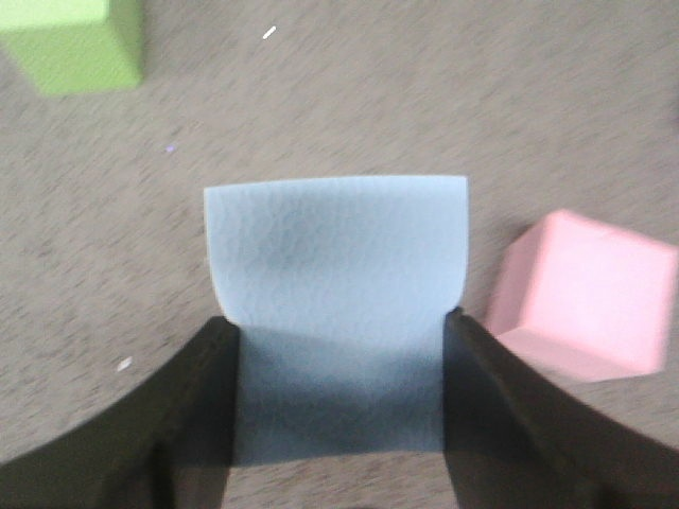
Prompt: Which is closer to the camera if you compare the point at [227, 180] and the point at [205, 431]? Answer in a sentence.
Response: Between the point at [227, 180] and the point at [205, 431], the lens is nearest to the point at [205, 431].

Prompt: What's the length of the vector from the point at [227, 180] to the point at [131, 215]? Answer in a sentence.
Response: The segment joining the point at [227, 180] and the point at [131, 215] has a length of 6.0 cm.

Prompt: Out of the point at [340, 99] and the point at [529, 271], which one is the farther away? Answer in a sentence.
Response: Comparing the point at [340, 99] with the point at [529, 271], the object at greater depth is the point at [340, 99].

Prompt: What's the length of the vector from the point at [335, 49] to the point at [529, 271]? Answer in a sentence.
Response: The estimated distance from the point at [529, 271] to the point at [335, 49] is 20.2 cm.

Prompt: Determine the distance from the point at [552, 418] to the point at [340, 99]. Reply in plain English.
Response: Straight-line distance, the point at [552, 418] to the point at [340, 99]: 29.5 cm.

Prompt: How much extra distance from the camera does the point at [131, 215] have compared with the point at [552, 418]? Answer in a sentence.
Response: The depth gap between the point at [552, 418] and the farther point at [131, 215] is 23.7 cm.

